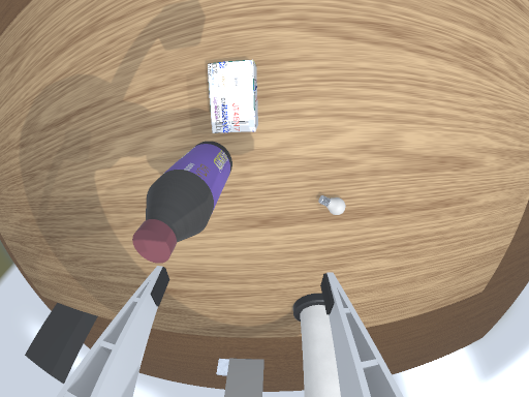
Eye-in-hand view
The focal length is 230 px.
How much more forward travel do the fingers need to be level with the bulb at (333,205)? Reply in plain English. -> Around 17.8 centimeters to go.
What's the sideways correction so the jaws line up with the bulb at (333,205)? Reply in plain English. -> 10.0 centimeters right or so.
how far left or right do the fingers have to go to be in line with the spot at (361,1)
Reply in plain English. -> Roughly 12.5 centimeters right.
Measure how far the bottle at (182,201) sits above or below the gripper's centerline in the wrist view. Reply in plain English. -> The bottle at (182,201) is 0.7 centimeters up.
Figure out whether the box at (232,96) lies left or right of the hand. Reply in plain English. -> My answer: left.
